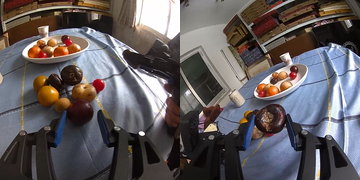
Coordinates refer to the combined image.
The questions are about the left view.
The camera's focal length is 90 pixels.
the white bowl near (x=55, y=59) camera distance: 19cm.
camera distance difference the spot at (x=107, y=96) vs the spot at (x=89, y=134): 6cm.
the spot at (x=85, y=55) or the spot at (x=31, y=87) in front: The spot at (x=31, y=87).
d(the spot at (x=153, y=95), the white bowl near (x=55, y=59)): 30cm.
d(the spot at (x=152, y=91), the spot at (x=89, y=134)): 23cm.
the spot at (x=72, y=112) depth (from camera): 12cm.
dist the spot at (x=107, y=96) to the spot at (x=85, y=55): 19cm.
